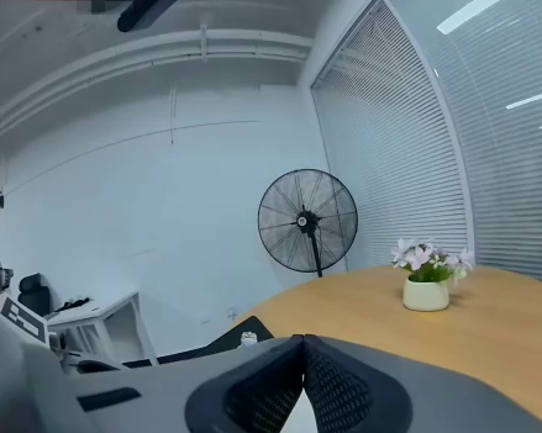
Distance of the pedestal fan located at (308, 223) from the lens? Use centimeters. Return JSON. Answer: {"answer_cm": 136}
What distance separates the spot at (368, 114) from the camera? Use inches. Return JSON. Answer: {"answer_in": 42}
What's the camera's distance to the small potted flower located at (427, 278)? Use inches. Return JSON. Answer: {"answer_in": 13}
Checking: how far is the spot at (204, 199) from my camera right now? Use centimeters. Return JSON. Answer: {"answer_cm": 163}
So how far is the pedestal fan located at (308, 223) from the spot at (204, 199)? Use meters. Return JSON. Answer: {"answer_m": 0.92}
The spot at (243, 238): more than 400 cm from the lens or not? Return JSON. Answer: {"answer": false}
